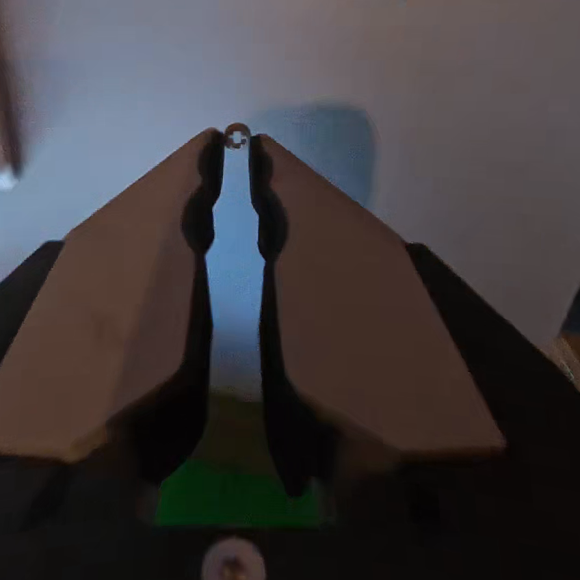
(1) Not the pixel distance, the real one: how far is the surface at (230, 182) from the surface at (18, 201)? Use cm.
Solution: 8.9
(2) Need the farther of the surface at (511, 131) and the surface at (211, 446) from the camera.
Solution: surface at (211, 446)
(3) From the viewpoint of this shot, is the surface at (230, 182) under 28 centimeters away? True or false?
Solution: True
